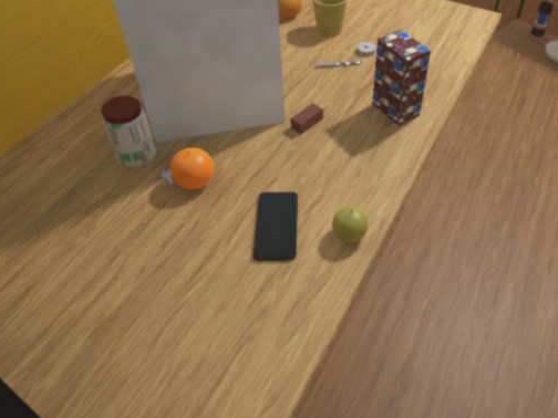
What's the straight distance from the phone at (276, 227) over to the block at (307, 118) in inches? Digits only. 10.5
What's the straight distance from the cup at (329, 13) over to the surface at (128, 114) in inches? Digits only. 22.2
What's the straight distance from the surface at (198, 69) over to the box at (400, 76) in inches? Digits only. 15.0
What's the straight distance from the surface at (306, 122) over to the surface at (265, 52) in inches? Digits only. 6.6
